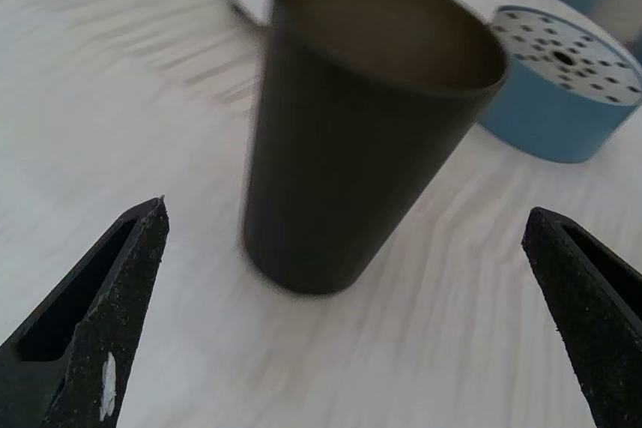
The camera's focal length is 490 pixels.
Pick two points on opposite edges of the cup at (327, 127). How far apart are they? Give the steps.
Physical span ~ 7.1 cm
Edge pixels: (255, 117), (456, 145)
Apparent span = sqrt((456 - 255)**2 + (145 - 117)**2) = 203 px
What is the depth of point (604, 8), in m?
1.029
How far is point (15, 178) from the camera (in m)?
0.226
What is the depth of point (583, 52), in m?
0.359
